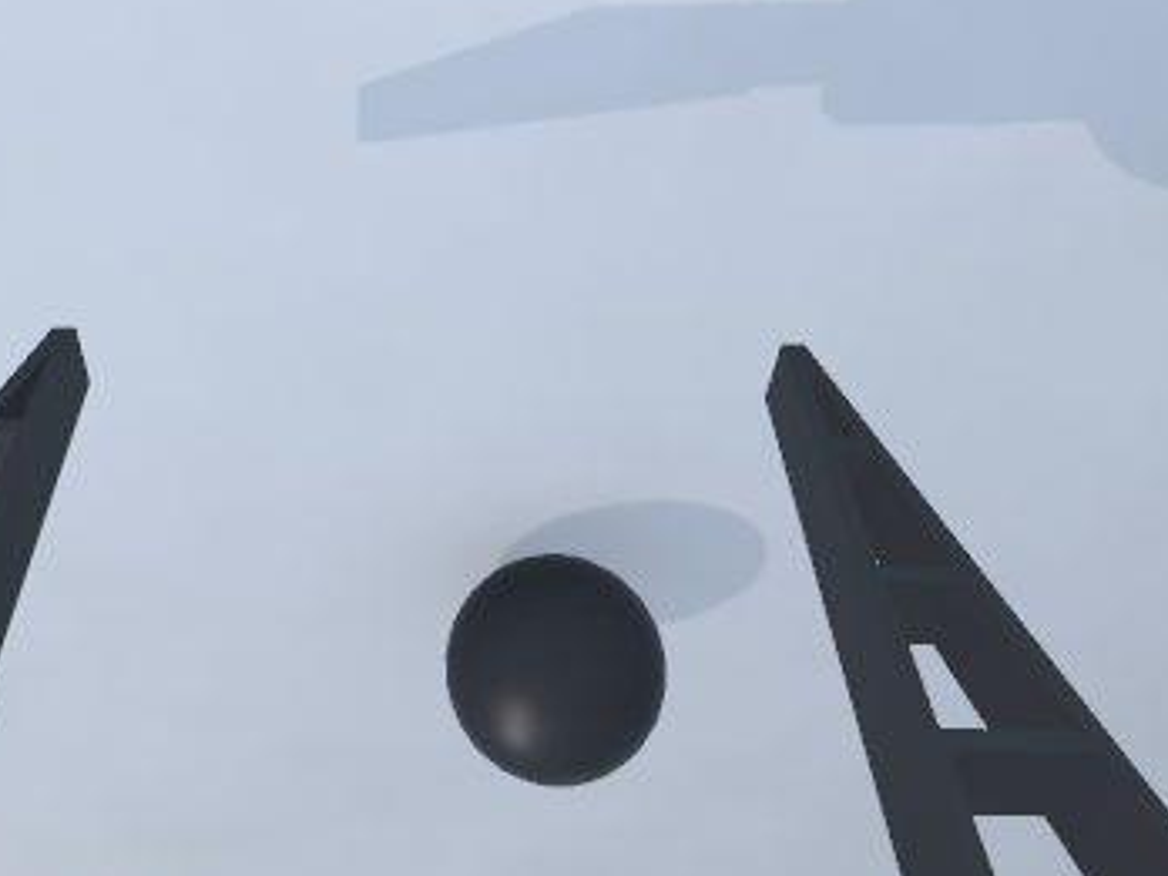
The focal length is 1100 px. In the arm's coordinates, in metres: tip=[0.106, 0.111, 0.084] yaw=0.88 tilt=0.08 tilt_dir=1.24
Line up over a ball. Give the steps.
Ball: at (555, 669)
Going straight down, the gripper lands at: (409, 154)
Gap right in the picture ≈ 0.024 m
Gap up in the picture ≈ -0.086 m
Picture right, in the arm's axes = (cos(yaw), sin(yaw)) = (cos(0.88), sin(0.88)) = (0.637, 0.771)
Picture up, in the arm's axes = (-sin(yaw), cos(yaw)) = (-0.771, 0.637)
Move = gap right · picture right + gap up · picture up = 0.024 · (0.637, 0.771) + (-0.086) · (-0.771, 0.637) = (0.082, -0.036) m
Target = tip + move = (0.106, 0.111) + (0.082, -0.036) = (0.188, 0.075) m
Distance to move = √(0.082² + (-0.036)²) = 0.090 m
Lined up before moving (within 0.02 m)? 0.090 ≥ 0.02, so no
